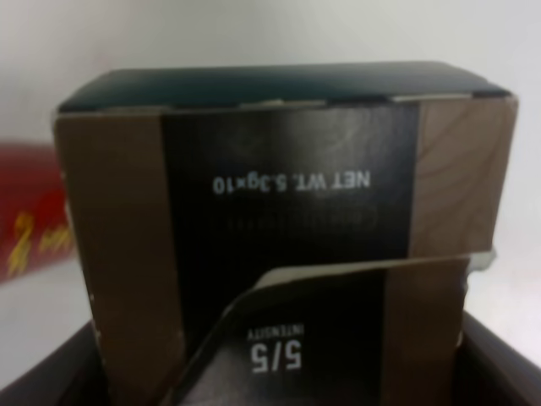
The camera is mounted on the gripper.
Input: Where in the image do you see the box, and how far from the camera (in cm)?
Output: (287,211), 6.7 centimeters
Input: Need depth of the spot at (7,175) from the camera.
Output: 20.3 centimeters
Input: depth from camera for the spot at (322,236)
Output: 6.9 centimeters
